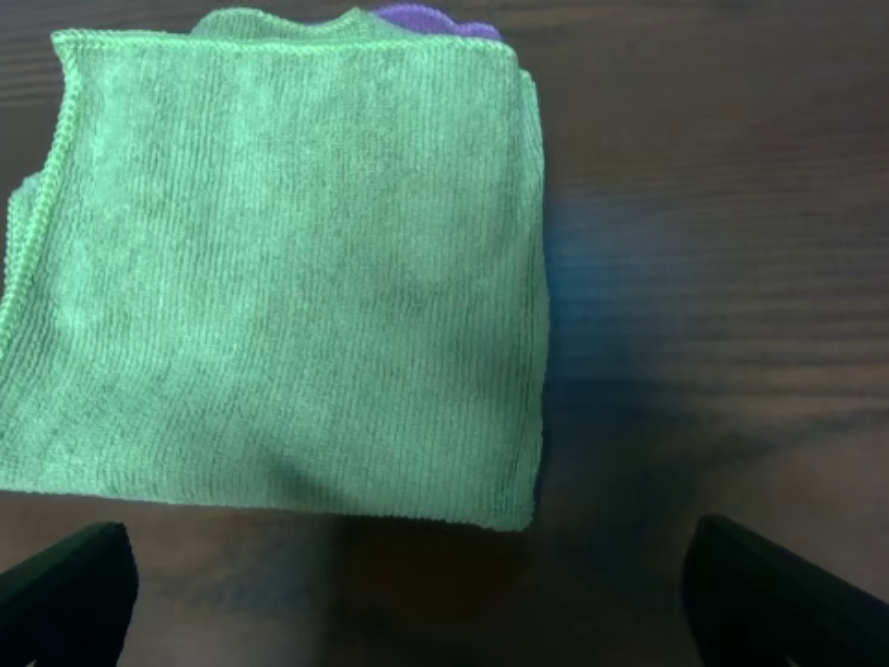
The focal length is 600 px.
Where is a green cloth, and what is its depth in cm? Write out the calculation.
Location: (267, 343)
Edge pixels: (7, 237), (542, 279)
Span in pixels = √((542 - 7)² + (279 - 237)²) = 537 px
Physical span ≈ 15.1 cm
Depth = focal length × physical span / span in pixels = 600 × 15.1 / 537 = 16.9 cm
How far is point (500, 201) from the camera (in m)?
0.15
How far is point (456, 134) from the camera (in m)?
0.15
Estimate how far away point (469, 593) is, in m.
0.16
